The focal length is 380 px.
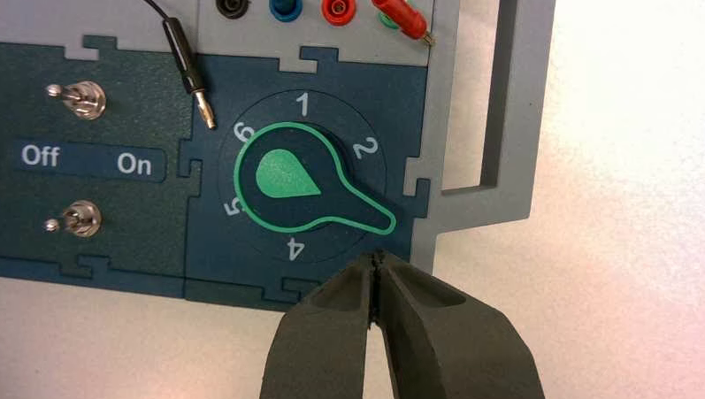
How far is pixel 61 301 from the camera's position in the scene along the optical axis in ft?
0.90

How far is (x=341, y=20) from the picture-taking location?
0.15 m

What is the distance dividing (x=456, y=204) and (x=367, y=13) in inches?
3.45

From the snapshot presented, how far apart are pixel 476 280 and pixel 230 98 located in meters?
0.18

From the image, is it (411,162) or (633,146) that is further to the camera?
(633,146)

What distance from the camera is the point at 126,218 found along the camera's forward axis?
171 mm

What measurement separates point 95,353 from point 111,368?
0.02m

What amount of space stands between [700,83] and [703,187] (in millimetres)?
63

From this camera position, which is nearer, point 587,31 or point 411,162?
point 411,162

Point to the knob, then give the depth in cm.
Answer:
(306, 185), 14.0 cm

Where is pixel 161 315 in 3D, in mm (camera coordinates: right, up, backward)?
(-137, -83, -268)

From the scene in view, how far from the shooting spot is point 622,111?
23.0cm

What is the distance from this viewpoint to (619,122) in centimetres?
23.1

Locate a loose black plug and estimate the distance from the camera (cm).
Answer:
(195, 92), 15.7 cm

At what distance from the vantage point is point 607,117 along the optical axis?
0.758 feet

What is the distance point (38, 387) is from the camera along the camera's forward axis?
28.2cm

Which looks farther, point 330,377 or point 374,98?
point 374,98

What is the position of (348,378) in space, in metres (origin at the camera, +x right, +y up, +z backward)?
(-0.001, -0.033, -0.070)

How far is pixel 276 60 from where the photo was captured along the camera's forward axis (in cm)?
15.9
